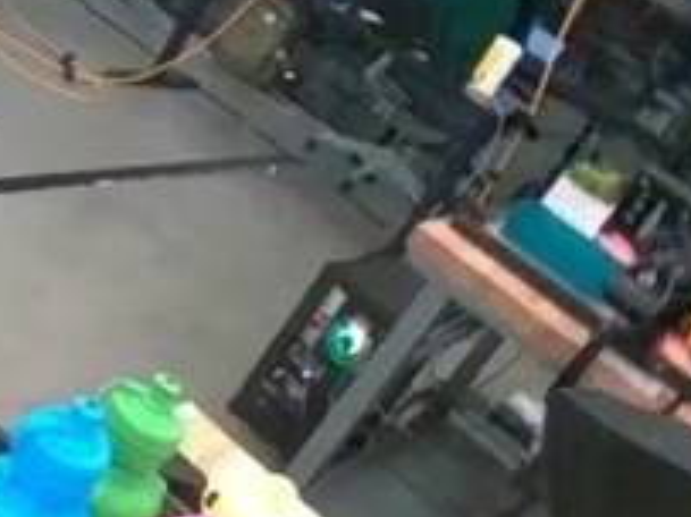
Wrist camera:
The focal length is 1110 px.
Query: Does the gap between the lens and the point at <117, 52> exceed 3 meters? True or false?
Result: True.
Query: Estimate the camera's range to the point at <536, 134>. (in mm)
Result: About 4805 millimeters.
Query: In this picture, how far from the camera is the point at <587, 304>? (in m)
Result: About 2.340 meters.
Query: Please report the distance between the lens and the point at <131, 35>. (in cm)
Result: About 568.2 centimeters.
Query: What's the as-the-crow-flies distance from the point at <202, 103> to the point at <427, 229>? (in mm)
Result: About 3479 millimeters.
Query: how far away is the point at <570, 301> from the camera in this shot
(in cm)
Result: About 231.7 centimeters.
